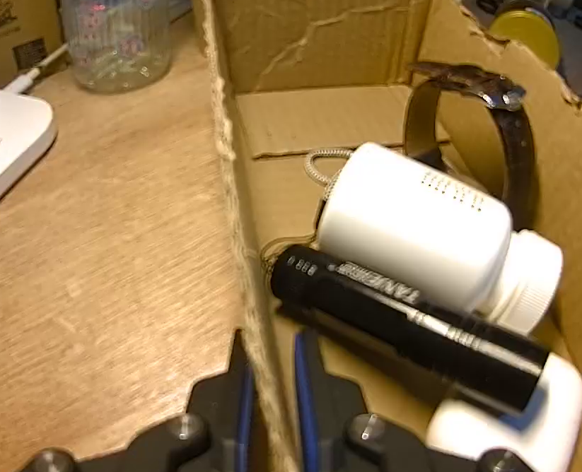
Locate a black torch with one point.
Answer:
(407, 324)

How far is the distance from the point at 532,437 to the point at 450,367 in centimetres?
3.4

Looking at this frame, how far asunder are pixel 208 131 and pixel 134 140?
37 mm

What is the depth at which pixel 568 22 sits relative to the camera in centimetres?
42.3

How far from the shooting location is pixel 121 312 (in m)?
0.140

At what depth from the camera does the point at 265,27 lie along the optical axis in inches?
7.85

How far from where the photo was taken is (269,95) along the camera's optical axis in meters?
0.225

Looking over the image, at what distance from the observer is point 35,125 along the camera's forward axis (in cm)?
18.3

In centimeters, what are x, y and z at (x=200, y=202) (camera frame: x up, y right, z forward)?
(1.4, -3.7, 17.6)

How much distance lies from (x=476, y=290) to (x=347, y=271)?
0.130 feet

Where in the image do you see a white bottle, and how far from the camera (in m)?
(421, 232), 0.123 m

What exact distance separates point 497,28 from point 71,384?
327 millimetres

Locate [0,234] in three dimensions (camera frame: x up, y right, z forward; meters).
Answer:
(0.001, -0.122, 0.154)

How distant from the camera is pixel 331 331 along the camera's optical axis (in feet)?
0.463

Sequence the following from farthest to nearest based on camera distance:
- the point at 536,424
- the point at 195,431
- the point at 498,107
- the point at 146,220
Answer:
the point at 146,220 → the point at 498,107 → the point at 536,424 → the point at 195,431

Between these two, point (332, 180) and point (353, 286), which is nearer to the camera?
point (353, 286)

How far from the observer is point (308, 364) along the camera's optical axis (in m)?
0.103

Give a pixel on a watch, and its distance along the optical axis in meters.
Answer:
(499, 119), 0.127 meters

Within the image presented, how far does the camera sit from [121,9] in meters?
0.187

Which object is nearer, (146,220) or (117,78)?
(146,220)
